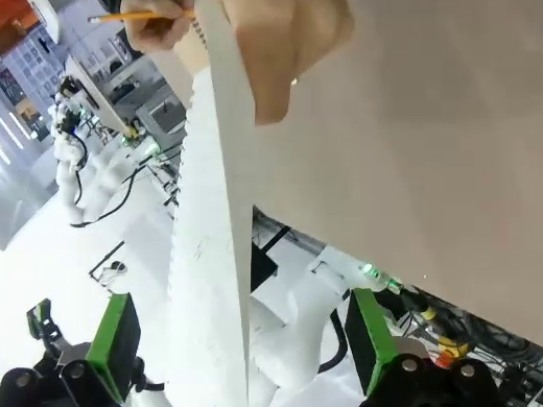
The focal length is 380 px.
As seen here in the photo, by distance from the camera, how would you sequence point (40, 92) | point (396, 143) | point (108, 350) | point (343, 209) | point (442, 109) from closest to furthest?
point (108, 350) < point (442, 109) < point (396, 143) < point (343, 209) < point (40, 92)

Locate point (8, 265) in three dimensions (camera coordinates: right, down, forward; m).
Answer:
(-2.326, 0.539, 2.763)

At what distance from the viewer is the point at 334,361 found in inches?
35.59

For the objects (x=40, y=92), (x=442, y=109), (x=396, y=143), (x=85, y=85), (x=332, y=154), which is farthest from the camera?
(x=40, y=92)

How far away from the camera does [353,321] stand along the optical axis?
128 mm

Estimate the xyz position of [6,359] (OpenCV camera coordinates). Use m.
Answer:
(-2.316, 1.349, 2.534)

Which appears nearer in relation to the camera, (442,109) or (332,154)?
(442,109)

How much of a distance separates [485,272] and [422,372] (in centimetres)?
32.3

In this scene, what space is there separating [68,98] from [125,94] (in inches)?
17.14

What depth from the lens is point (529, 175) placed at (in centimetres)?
22.8

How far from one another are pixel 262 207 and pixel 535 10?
2.364 feet

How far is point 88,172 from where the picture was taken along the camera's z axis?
2231mm

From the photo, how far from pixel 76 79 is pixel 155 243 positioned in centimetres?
120.2

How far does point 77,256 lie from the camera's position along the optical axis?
2.610 m

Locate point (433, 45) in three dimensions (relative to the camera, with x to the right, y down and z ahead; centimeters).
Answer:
(10.8, -10.6, 22.1)

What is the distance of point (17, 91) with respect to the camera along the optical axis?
4.263m

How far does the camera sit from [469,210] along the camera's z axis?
0.312 metres

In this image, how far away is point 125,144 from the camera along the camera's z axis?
88.47 inches

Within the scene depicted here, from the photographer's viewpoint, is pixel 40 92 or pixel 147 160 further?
pixel 40 92

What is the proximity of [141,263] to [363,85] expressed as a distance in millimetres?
2453

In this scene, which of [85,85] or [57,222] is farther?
[57,222]

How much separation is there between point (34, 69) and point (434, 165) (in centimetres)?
558.5

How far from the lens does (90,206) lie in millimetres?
2100
